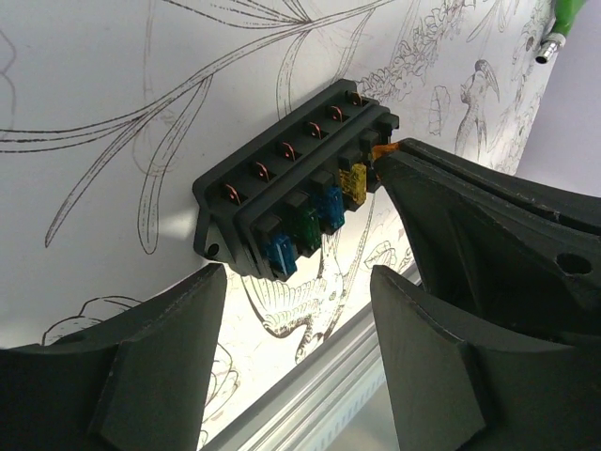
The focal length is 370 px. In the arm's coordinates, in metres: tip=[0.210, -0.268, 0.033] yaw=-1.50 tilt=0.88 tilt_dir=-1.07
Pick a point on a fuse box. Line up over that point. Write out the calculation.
Fuse box: at (283, 192)
Where the gripper would land: (238, 243)
Gap right in the picture: about 0.001 m
Gap up in the picture: about 0.035 m
Picture right, in the arm's axes = (cos(yaw), sin(yaw)) = (cos(-1.50), sin(-1.50)) = (0.071, -0.997)
Picture up, in the arm's axes = (-sin(yaw), cos(yaw)) = (0.997, 0.071)
Move = gap right * picture right + gap up * picture up = 0.001 * (0.071, -0.997) + 0.035 * (0.997, 0.071) = (0.035, 0.001) m
New position = tip + move = (0.210, -0.268) + (0.035, 0.001) = (0.245, -0.267) m
Length of the move = sqrt(0.035^2 + 0.001^2) = 0.035 m
Lined up before moving (within 0.02 m)? 0.035 >= 0.02, so no
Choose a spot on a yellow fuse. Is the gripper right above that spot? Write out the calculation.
Yellow fuse: at (353, 180)
Where the gripper would land: (238, 243)
Gap right in the picture: about 0.039 m
Gap up in the picture: about 0.028 m
Picture right, in the arm's axes = (cos(yaw), sin(yaw)) = (cos(-1.50), sin(-1.50)) = (0.071, -0.997)
Picture up, in the arm's axes = (-sin(yaw), cos(yaw)) = (0.997, 0.071)
Move = gap right * picture right + gap up * picture up = 0.039 * (0.071, -0.997) + 0.028 * (0.997, 0.071) = (0.031, -0.037) m
New position = tip + move = (0.210, -0.268) + (0.031, -0.037) = (0.241, -0.305) m
Length of the move = sqrt(0.031^2 + (-0.037)^2) = 0.048 m
Lined up (within 0.02 m)? 0.048 >= 0.02, so no
